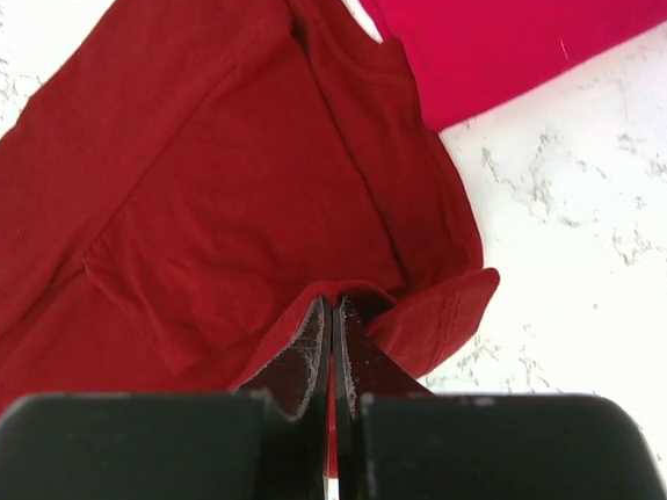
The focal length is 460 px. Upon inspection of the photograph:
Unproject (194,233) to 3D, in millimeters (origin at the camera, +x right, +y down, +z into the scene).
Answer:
(-91, -11, 296)

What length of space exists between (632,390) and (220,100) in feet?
0.95

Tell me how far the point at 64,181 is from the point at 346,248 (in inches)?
8.37

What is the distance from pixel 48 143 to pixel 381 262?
257mm

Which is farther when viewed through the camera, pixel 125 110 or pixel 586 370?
pixel 125 110

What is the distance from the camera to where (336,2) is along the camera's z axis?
0.862 feet

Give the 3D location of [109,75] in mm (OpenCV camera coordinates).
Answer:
(-154, -120, 312)

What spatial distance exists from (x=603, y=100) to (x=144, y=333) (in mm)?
313

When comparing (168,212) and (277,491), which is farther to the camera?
(168,212)

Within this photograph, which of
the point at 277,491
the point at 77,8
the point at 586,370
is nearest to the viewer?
the point at 277,491

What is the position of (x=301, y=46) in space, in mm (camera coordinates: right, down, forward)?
(-19, -121, 269)

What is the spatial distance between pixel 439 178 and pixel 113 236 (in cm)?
21.8

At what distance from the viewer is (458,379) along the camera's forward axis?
26.2 centimetres

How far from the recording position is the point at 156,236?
0.30 metres

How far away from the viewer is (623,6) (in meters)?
0.21

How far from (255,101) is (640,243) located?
232 millimetres

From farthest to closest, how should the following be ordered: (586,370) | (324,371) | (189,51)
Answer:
(189,51), (586,370), (324,371)

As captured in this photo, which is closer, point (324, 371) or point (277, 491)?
point (277, 491)

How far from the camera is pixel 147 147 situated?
0.995 feet

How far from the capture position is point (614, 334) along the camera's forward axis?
0.784 feet

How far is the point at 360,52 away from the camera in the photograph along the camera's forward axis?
25.9cm

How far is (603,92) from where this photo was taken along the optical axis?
236 mm

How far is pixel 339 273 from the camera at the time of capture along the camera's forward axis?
272mm
